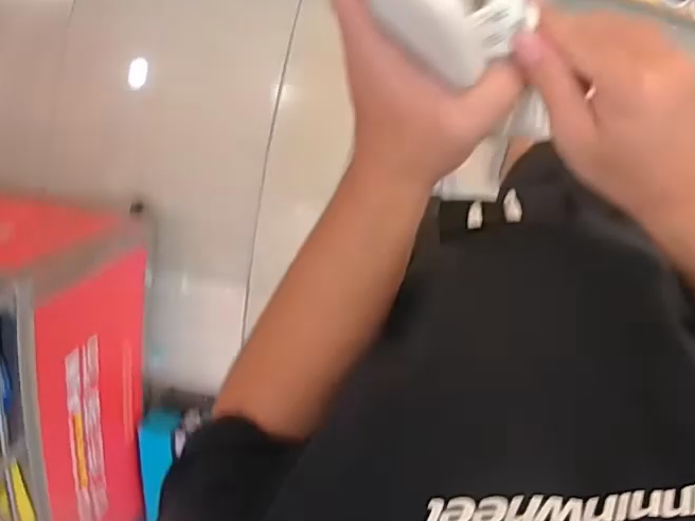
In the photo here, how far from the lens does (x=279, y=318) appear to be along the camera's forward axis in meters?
0.414

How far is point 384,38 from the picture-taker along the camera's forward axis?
13.18 inches

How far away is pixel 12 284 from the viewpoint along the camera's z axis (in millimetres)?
856

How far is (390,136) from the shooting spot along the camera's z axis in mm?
366

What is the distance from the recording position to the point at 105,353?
48.35 inches

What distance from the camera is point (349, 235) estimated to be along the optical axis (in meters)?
0.387

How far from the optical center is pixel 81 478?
3.747 feet

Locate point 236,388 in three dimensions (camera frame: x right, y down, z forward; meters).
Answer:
(-0.077, 0.083, 0.427)

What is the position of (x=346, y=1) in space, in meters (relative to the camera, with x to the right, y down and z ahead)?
(-0.006, -0.139, 0.336)

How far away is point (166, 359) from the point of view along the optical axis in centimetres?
173.5

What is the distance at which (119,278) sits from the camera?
1.276m
